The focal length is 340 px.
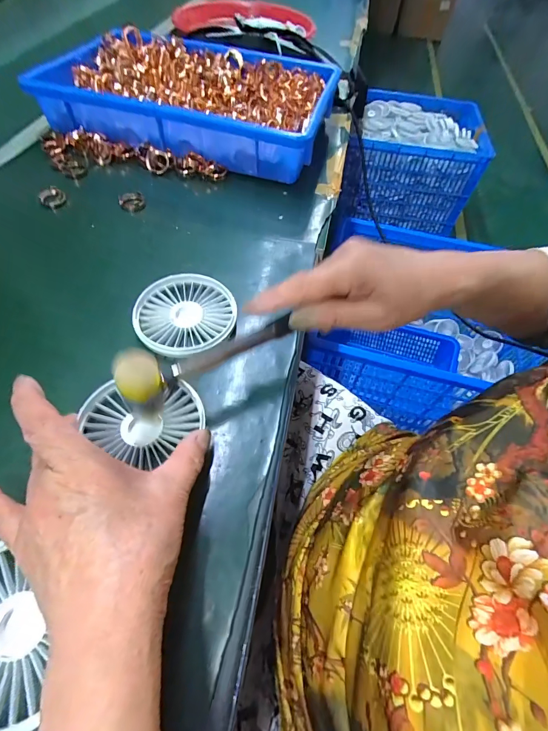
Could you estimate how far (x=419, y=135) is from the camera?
49.58 inches

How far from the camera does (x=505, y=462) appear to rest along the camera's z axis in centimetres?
19.2

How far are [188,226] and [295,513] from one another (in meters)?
0.35

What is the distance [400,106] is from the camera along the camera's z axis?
128.0cm

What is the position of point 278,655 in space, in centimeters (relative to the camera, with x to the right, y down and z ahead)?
(0.4, 25.3, 30.0)

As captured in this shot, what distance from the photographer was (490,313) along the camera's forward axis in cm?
29.3

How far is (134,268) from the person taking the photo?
1.158ft

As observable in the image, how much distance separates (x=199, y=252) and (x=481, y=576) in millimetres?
341

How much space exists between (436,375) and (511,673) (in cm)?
63.9

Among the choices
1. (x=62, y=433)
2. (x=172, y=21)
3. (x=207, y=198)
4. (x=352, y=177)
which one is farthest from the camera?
(x=352, y=177)

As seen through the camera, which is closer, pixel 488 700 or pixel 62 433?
pixel 488 700

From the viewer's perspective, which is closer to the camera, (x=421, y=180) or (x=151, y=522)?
(x=151, y=522)

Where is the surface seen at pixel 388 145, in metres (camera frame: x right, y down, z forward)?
(0.385, -0.740, 1.157)

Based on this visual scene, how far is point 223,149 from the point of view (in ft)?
1.34

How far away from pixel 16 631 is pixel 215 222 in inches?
14.51

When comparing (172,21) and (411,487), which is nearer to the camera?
(411,487)

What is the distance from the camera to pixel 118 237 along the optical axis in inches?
14.46

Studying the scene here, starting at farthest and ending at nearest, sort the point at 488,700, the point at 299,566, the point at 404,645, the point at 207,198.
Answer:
the point at 207,198 > the point at 299,566 > the point at 404,645 > the point at 488,700

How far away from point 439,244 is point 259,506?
0.93 metres

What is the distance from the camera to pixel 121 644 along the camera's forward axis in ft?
0.46

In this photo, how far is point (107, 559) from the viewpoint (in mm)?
155

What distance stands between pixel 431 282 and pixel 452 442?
108 millimetres

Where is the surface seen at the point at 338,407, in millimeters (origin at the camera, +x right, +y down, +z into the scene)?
(84, 55, 446)
